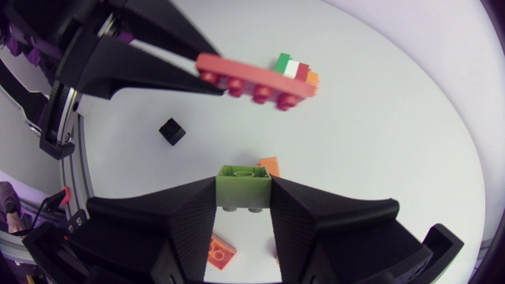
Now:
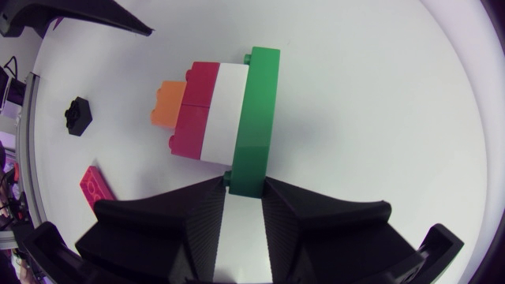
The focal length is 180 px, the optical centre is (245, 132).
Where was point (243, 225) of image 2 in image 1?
[305, 161]
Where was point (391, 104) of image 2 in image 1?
[354, 94]
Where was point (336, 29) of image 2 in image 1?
[317, 66]
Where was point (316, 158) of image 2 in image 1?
[326, 124]
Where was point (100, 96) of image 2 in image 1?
[190, 118]
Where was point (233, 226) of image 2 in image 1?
[300, 163]
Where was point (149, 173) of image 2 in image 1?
[246, 150]
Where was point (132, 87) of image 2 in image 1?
[219, 109]
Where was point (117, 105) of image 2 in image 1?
[210, 120]
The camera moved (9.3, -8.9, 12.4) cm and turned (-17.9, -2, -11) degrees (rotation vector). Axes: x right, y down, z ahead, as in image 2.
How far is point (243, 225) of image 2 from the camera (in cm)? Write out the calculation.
In image 1: (305, 161)
Lens distortion: too large to triangulate
Estimated depth ≈ 12.2 cm
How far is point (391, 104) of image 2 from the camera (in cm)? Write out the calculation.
In image 1: (354, 94)
Lens distortion: too large to triangulate
Estimated depth ≈ 12.9 cm
